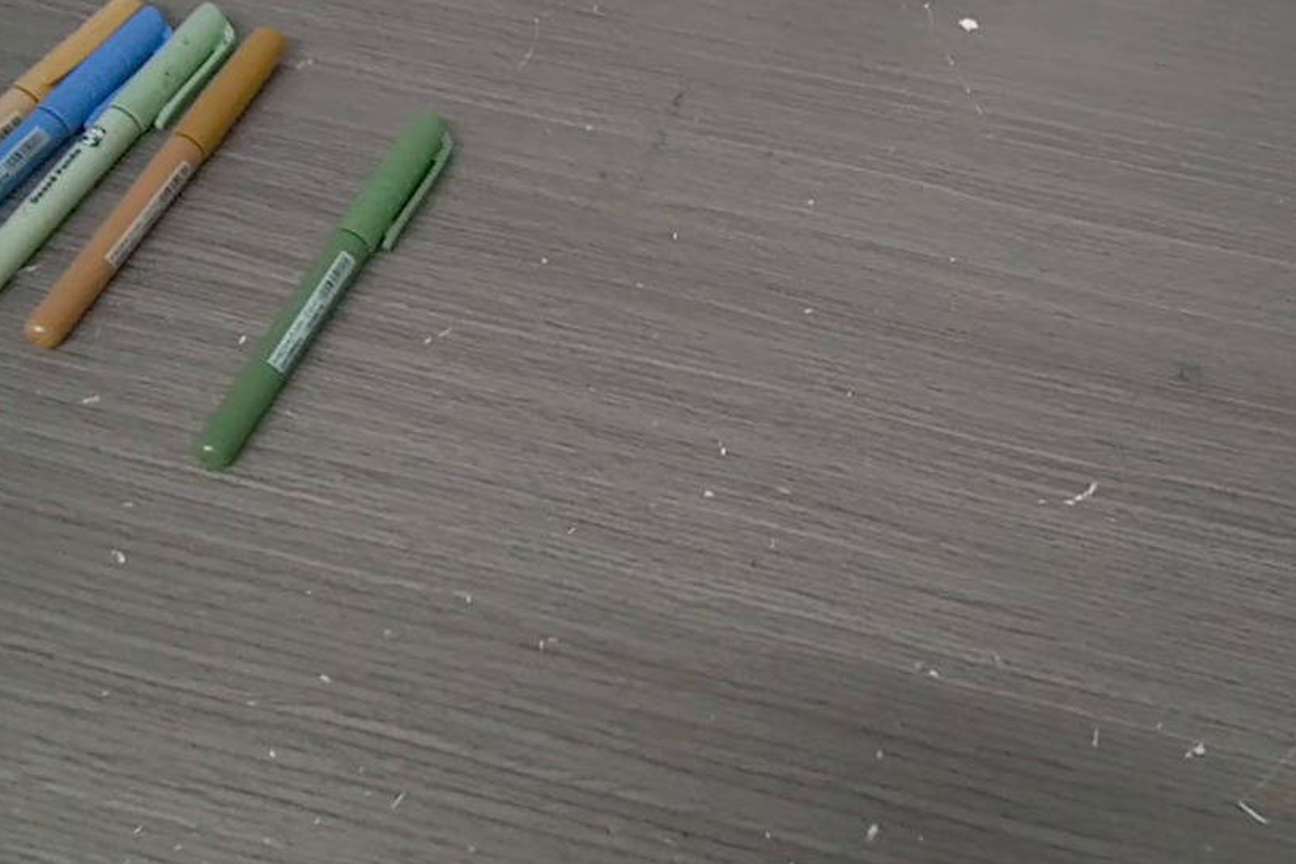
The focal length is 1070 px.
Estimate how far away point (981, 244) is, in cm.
37.7
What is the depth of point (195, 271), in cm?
34.6
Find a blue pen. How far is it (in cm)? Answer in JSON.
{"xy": [144, 34], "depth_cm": 39.6}
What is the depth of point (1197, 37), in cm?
45.7
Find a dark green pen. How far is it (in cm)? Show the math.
Position in the image: (410, 172)
Opposite edges: (203, 460), (444, 125)
Apparent span = √((444 - 203)² + (460 - 125)²) = 413 px
True span ≈ 13.3 cm
Distance from the camera = focal length × true span / apparent span = 1070 × 13.3 / 413 = 34.5 cm
